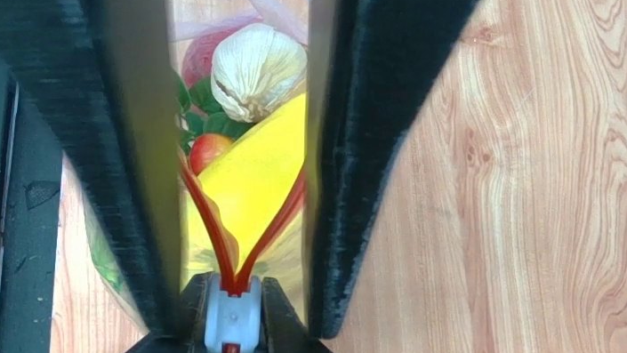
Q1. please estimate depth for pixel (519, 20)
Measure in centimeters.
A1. About 44 cm.

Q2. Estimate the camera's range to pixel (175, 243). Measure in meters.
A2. Estimated at 0.08 m.

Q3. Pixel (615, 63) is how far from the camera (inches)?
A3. Somewhere near 18 in.

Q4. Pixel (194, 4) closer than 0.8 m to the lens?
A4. Yes

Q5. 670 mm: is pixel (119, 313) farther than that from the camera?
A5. No

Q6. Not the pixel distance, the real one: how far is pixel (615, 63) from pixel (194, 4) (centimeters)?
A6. Around 30 cm.

